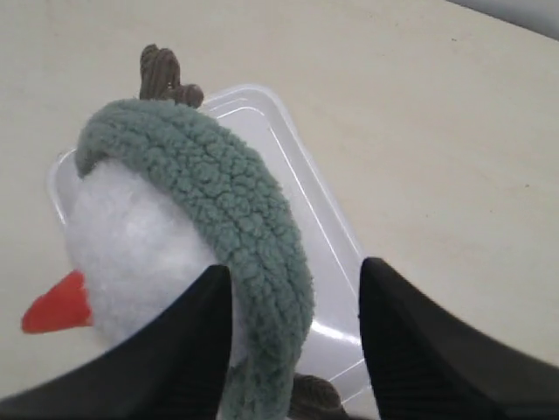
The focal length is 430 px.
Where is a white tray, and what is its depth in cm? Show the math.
Position in the image: (247, 108)
Opposite edges: (245, 85), (360, 392)
Apparent size = √((360 - 245)² + (392 - 85)²) = 328 px
True size ≈ 26.4 cm
Distance from the camera = focal length × true size / apparent size = 430 × 26.4 / 328 = 34.6 cm
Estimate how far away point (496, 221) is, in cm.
37.3
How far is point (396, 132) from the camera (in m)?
0.386
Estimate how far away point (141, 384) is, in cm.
6.1
